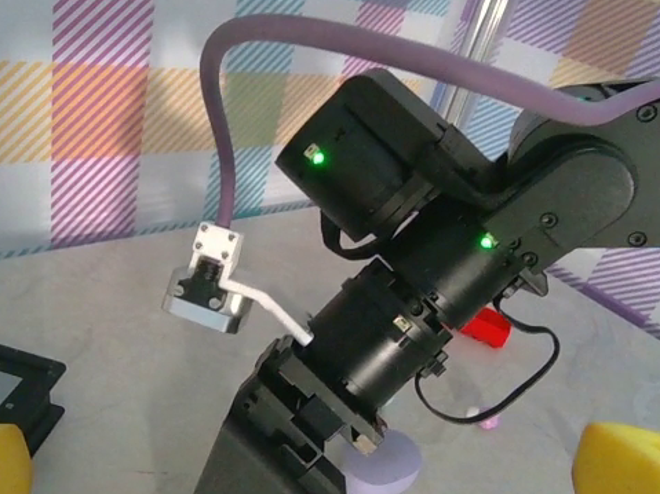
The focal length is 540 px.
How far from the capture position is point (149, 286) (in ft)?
1.585

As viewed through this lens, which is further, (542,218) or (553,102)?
(542,218)

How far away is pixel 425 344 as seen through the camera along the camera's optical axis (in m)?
0.254

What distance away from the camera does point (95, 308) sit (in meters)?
0.438

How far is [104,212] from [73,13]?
0.192 metres

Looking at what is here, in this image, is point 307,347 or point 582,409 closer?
point 307,347

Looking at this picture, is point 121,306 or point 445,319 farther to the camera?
point 121,306

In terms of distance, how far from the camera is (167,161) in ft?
1.839

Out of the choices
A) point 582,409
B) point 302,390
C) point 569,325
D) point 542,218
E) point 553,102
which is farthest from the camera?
point 569,325

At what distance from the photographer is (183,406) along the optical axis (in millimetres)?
377

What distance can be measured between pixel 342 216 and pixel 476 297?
7.2 centimetres

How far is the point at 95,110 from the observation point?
47.8 cm

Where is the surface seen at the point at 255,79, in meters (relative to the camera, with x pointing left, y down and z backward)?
(0.081, -0.183, -0.587)

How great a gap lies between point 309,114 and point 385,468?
45.1cm

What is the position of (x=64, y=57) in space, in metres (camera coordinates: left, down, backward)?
(0.222, -0.159, -0.437)

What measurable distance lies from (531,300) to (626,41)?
1.165ft

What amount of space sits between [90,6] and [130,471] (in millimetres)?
361

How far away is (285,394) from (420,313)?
0.073m

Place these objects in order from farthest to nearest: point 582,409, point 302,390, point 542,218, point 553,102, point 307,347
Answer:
point 582,409
point 307,347
point 302,390
point 542,218
point 553,102

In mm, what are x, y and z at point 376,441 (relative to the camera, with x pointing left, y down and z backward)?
(-20, 85, -237)

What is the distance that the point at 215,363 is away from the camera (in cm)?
42.3

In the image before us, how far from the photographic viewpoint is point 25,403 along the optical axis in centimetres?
29.4

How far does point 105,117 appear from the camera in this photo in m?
0.488
